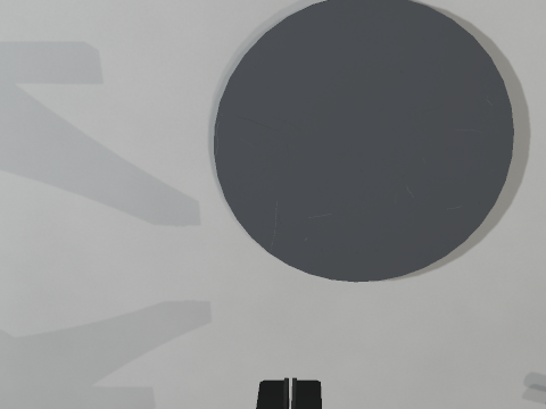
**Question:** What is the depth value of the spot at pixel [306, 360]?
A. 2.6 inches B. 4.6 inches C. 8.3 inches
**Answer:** C.

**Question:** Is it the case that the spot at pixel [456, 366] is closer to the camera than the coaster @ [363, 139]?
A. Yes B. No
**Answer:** B.

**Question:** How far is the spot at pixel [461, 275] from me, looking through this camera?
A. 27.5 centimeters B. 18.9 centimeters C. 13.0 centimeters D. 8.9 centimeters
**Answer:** B.

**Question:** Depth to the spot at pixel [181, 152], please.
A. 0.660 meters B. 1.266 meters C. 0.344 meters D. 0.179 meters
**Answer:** D.

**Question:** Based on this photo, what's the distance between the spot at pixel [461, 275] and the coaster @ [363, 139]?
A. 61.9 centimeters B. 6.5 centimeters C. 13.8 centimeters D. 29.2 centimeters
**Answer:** B.

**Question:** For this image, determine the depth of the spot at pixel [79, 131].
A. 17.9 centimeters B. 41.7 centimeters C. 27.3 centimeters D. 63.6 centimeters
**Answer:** A.

